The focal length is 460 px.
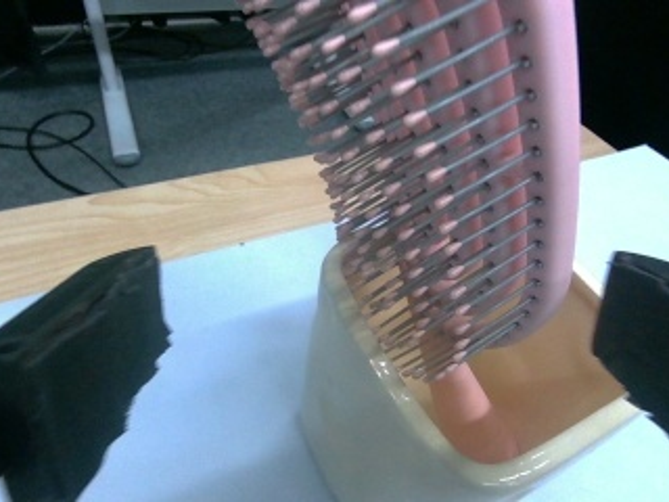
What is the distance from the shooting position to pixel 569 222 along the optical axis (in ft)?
0.25

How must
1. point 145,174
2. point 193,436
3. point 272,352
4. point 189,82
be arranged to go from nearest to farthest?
point 193,436 < point 272,352 < point 145,174 < point 189,82

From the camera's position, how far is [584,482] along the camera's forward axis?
0.21 meters

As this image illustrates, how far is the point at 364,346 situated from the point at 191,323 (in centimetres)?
15.0

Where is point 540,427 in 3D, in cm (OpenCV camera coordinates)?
(7.9, 6.8, 17.3)

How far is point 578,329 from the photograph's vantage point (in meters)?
0.15

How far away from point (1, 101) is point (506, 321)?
5.667 ft

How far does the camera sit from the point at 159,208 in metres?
0.32

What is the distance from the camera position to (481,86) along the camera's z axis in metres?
0.06

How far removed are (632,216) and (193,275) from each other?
331 millimetres

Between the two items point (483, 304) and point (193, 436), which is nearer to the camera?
point (483, 304)

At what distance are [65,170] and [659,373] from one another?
140.0 centimetres

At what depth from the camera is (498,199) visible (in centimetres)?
7.4

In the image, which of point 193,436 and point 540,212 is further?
point 193,436

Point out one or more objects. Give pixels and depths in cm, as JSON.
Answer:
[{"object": "cream cup", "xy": [364, 440], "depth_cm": 13.5}, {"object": "pink brush", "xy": [448, 176], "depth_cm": 7.3}]

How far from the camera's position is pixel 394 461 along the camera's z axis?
0.393ft

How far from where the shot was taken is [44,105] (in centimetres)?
139.0

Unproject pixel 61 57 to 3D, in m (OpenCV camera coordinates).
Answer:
(-0.953, -0.676, 1.581)
